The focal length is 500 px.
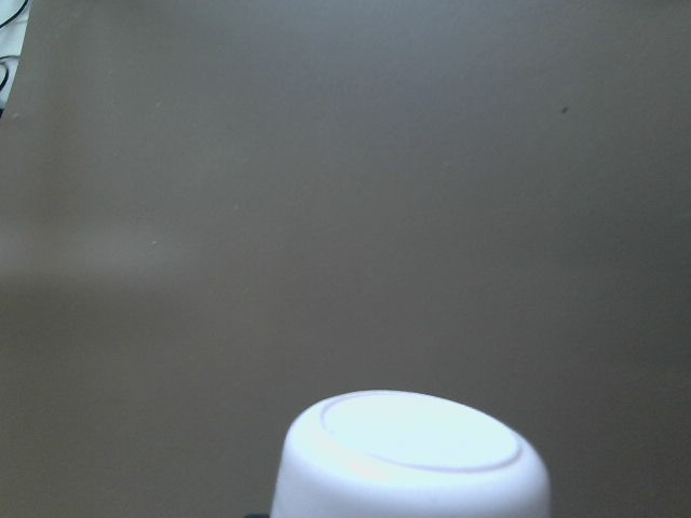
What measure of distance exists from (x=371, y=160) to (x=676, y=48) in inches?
7.30

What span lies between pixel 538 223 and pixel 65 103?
40.4 centimetres

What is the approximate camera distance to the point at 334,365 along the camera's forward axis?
302 millimetres

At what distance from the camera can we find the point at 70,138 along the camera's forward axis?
1.394 feet

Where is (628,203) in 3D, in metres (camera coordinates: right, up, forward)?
(0.154, 0.032, 0.273)

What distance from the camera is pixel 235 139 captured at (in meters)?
0.37

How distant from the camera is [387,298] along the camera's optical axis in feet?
0.99

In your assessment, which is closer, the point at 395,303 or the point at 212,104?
the point at 395,303

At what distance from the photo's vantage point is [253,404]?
31.2 centimetres

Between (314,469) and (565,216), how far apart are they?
8.11 inches

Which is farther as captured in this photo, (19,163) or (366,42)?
(19,163)

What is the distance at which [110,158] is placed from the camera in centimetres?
40.5

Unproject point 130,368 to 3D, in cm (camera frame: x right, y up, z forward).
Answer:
(-14.9, -7.4, 34.7)

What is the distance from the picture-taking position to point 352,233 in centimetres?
32.0

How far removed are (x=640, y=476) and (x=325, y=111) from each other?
282 mm

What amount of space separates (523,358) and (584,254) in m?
0.07

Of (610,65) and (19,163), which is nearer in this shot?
(610,65)

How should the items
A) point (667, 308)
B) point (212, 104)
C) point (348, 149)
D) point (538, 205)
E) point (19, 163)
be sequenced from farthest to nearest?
point (19, 163), point (212, 104), point (348, 149), point (538, 205), point (667, 308)

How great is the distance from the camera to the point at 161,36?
1.381ft

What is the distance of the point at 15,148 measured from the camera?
44.5 centimetres

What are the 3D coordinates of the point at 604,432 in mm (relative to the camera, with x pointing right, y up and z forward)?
(128, -85, 249)

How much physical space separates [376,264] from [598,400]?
0.14 m

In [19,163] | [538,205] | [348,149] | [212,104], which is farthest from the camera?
[19,163]
